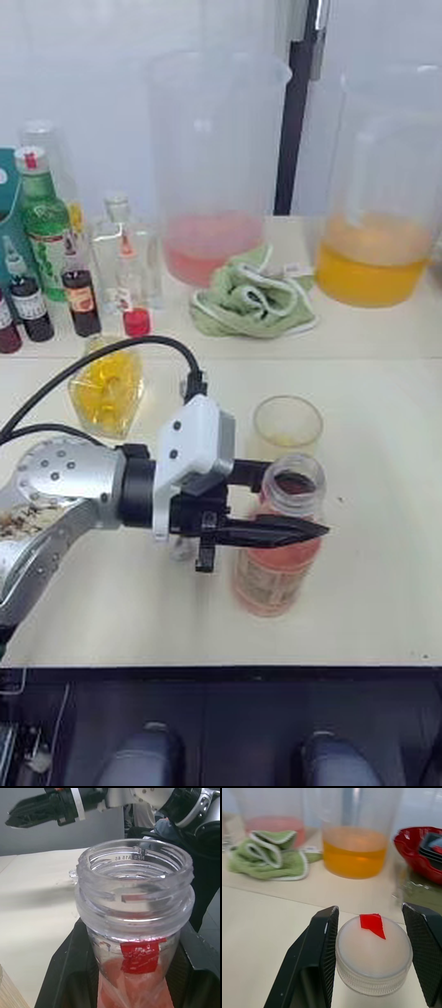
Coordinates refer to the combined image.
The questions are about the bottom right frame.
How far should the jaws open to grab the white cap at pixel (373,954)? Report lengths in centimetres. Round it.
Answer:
Looks like 3 cm.
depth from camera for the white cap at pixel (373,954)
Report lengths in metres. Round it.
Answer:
Roughly 0.08 m.
